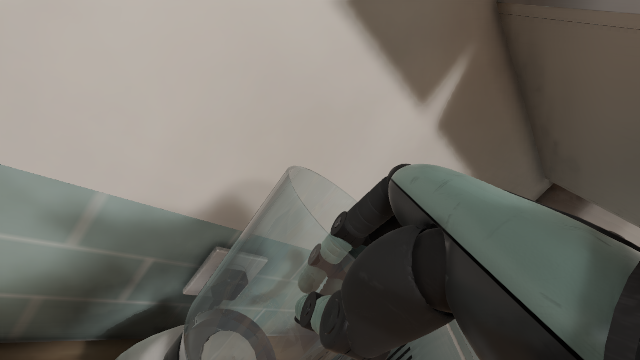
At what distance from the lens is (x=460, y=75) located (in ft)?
1.244

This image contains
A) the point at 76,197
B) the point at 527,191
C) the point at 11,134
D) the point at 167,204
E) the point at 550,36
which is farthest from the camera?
the point at 527,191

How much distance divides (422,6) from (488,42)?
0.137 metres

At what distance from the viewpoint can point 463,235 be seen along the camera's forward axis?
64 mm

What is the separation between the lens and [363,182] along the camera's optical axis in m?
0.414

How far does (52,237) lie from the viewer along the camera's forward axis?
25.8 centimetres

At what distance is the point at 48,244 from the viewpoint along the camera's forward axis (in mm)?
260

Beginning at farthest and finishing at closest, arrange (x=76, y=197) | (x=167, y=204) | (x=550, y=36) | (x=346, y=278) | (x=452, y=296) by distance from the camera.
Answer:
1. (x=550, y=36)
2. (x=167, y=204)
3. (x=76, y=197)
4. (x=346, y=278)
5. (x=452, y=296)

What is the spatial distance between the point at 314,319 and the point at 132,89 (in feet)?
0.743

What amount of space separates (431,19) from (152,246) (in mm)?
410

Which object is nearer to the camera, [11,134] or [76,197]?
[11,134]

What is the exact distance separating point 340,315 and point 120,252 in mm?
305

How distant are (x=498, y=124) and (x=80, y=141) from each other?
586 mm

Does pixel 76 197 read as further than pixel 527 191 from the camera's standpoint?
No

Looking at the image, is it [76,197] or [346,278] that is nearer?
[346,278]

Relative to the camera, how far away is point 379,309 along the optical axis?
7.8 centimetres

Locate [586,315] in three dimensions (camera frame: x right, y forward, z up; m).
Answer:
(0.040, 0.040, -0.020)

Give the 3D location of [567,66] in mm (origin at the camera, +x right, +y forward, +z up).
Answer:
(312, 344, 143)

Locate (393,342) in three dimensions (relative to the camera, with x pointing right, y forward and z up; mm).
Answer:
(22, 82, -49)

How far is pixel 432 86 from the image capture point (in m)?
0.367

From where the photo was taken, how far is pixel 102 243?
0.283m

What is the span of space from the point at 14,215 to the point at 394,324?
1.065ft

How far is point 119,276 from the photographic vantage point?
0.315 metres
